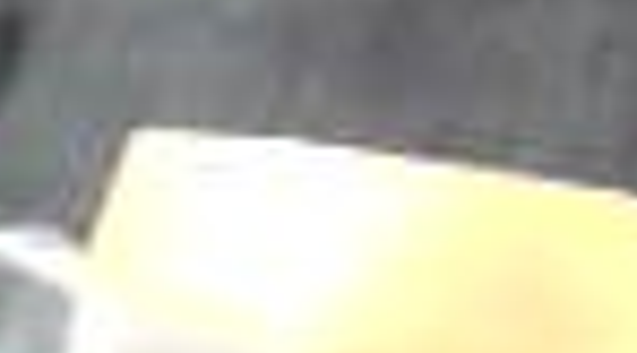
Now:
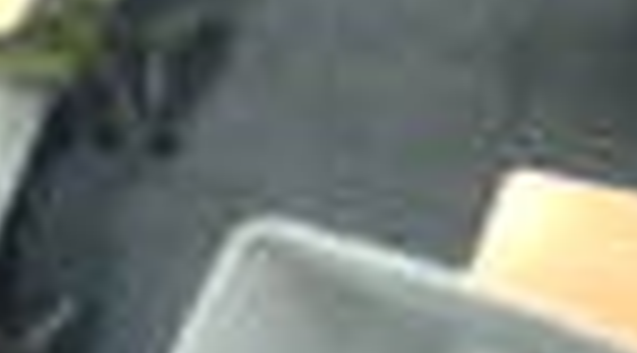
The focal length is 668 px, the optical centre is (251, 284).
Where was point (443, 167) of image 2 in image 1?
hidden
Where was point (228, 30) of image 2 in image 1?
[25, 26]
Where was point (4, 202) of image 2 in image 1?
out of view
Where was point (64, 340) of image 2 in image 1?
out of view
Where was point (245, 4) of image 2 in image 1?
out of view
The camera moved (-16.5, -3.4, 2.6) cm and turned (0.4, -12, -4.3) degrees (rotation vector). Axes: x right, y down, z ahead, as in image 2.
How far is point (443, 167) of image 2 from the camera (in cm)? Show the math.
Match in image 1: hidden, so can't triangulate
Depth by eye: about 150.2 cm
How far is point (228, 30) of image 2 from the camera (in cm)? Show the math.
Match in image 1: (25, 26)
Lens distortion: too large to triangulate
Depth by eye: about 232.5 cm
